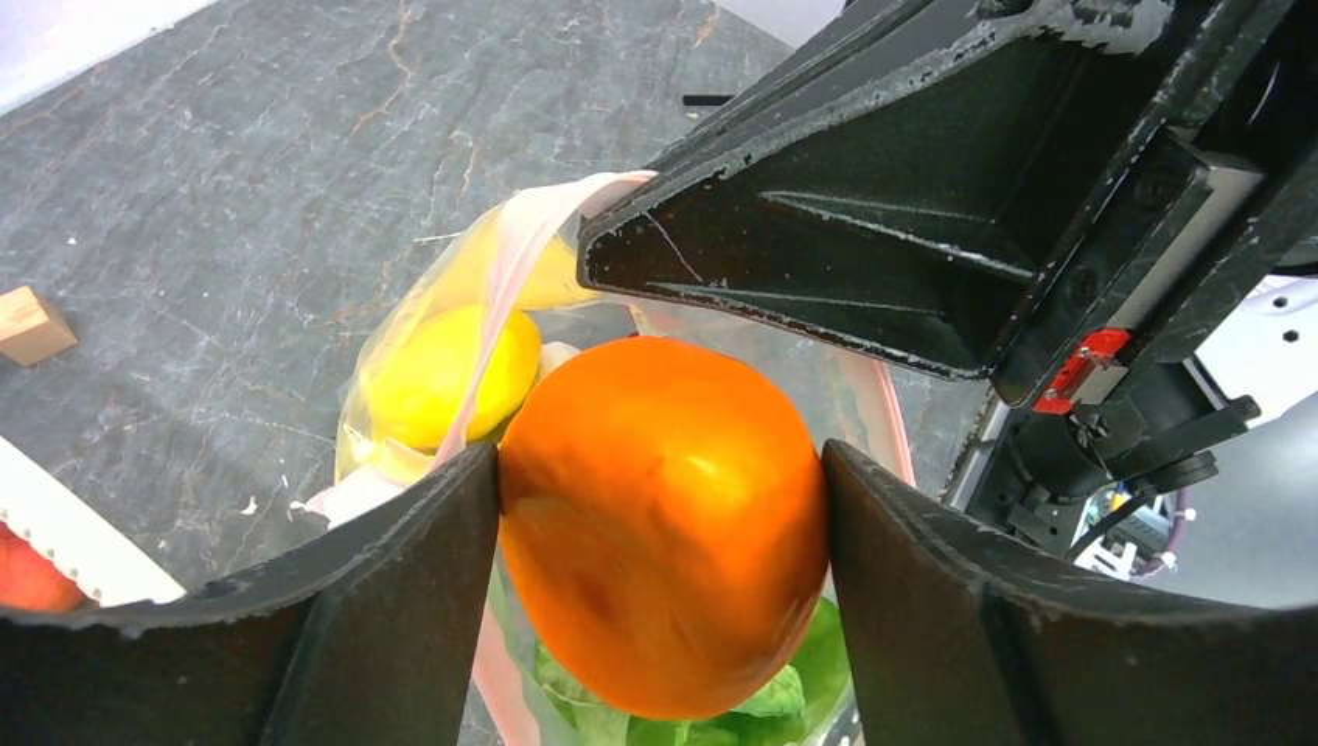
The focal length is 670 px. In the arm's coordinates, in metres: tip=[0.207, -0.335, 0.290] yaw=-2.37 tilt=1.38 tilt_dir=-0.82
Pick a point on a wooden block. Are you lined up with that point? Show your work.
Wooden block: at (39, 338)
Going straight down, the gripper lands at: (660, 458)
Error right in the image: about -0.339 m
Error up in the image: about 0.154 m
Image right, in the arm's axes = (cos(yaw), sin(yaw)) = (cos(-2.37), sin(-2.37)) = (-0.717, -0.697)
Image up, in the arm's axes = (-sin(yaw), cos(yaw)) = (0.697, -0.717)
Move = error right * image right + error up * image up = -0.339 * (-0.717, -0.697) + 0.154 * (0.697, -0.717) = (0.350, 0.126) m
Goal = tip + move = (0.207, -0.335) + (0.350, 0.126) = (0.557, -0.209) m
Length of the move = sqrt(0.350^2 + 0.126^2) = 0.372 m
Lined up (within 0.02 m)? 0.372 >= 0.02, so no
